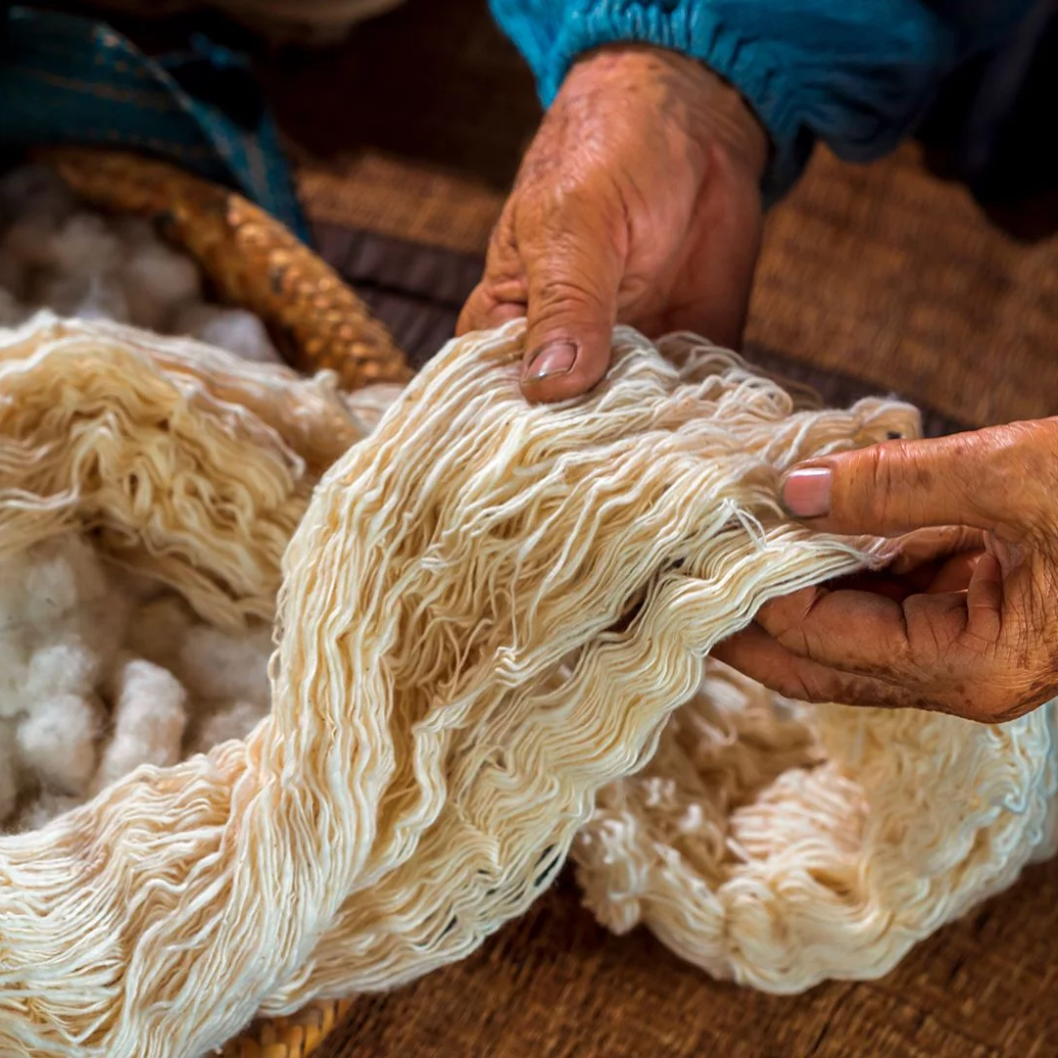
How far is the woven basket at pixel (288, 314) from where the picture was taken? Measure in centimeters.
62.6 cm
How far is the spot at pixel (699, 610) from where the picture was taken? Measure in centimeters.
46.2 cm
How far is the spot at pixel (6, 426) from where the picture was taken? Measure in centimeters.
54.9 cm
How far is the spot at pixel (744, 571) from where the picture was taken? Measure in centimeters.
45.9 cm
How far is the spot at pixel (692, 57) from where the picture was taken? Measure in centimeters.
57.9 cm
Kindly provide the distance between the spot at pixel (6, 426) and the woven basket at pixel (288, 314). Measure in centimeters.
11.0 cm
